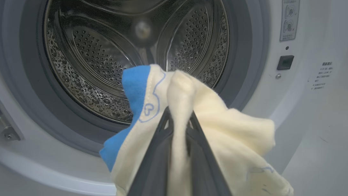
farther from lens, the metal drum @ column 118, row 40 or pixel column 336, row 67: the metal drum @ column 118, row 40
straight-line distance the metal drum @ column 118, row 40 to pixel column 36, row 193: 0.444 m
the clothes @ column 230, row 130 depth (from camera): 0.114 m
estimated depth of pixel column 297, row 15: 0.197 m
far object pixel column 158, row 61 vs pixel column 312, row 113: pixel column 158, row 61
